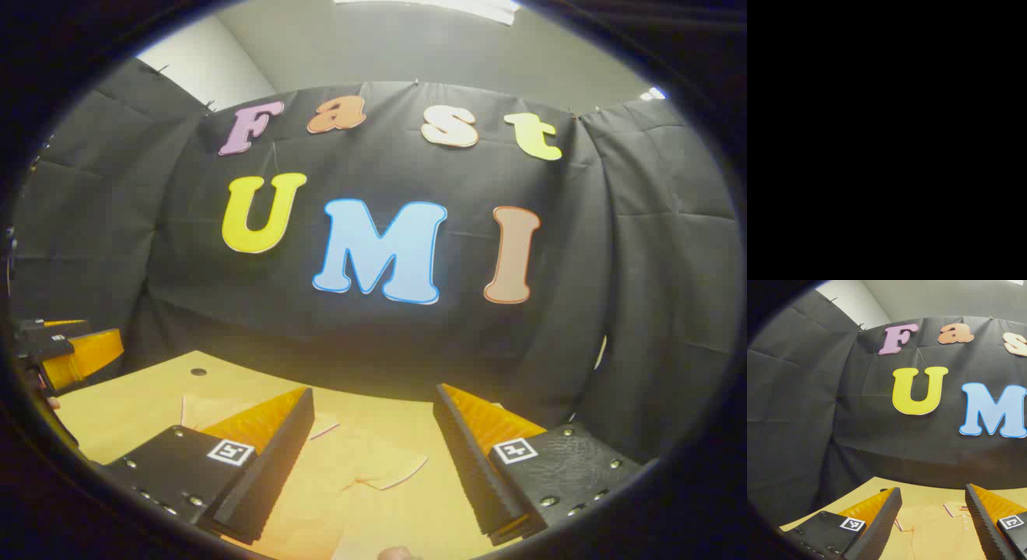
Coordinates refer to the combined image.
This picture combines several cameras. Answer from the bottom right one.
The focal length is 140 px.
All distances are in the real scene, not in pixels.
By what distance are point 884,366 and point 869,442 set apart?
0.626 m

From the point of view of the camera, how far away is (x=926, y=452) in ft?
2.506

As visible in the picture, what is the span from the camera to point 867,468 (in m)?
0.943

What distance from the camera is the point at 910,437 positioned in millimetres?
819

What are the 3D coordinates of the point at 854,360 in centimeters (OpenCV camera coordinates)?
(-33.4, -60.0, 115.2)

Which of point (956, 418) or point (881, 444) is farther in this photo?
point (881, 444)

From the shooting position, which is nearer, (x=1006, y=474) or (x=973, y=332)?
(x=1006, y=474)

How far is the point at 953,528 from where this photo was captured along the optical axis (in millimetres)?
316

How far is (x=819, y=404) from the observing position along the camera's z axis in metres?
1.020

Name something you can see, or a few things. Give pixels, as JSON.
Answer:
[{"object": "shirt", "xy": [937, 535]}, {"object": "black cloth wall", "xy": [783, 395]}]

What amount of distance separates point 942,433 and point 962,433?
0.377 ft

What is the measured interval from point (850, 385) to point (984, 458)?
111.8cm

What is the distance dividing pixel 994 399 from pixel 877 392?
76.4cm

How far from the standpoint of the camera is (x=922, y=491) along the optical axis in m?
0.662

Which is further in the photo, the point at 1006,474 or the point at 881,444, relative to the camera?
the point at 881,444

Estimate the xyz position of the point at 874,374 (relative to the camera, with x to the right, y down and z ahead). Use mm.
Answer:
(-112, -386, 1019)

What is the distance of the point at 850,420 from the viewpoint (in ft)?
3.423

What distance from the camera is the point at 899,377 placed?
3.008 ft
